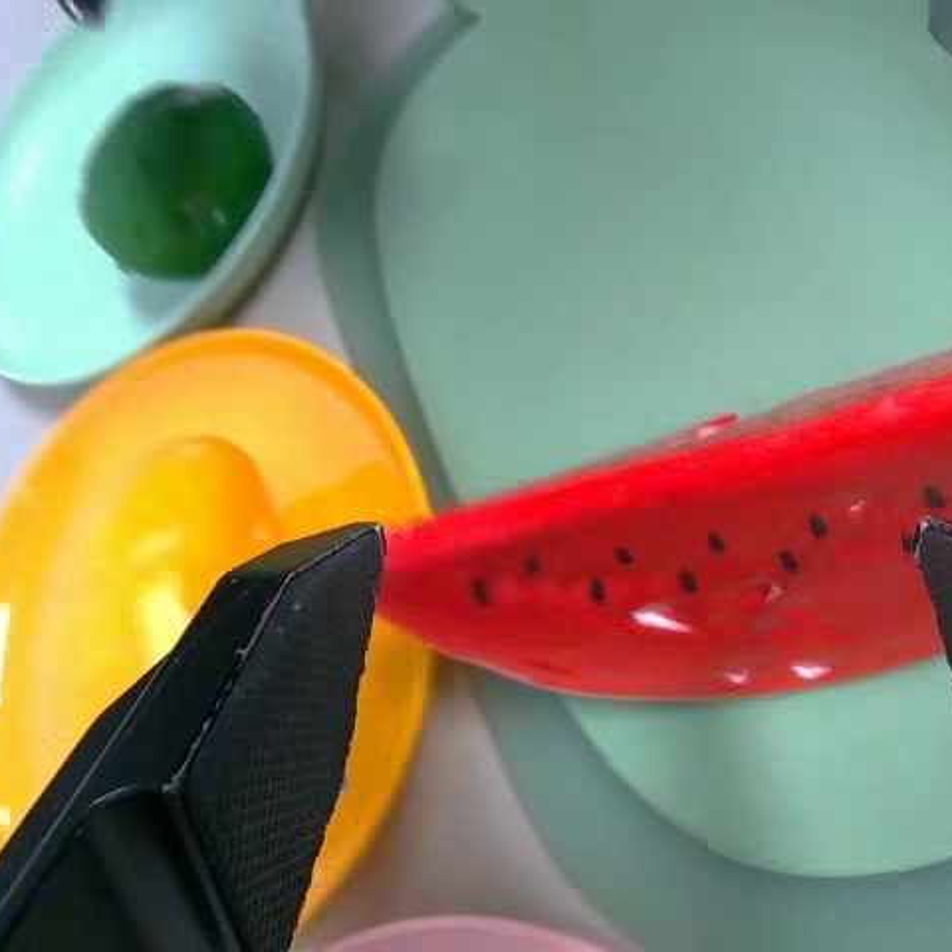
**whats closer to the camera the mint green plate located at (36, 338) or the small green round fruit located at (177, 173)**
Should be the small green round fruit.

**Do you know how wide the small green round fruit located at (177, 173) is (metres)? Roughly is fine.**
roughly 0.05m

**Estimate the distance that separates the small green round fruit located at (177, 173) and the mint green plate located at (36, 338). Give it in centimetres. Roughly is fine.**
Around 10cm, point to point.

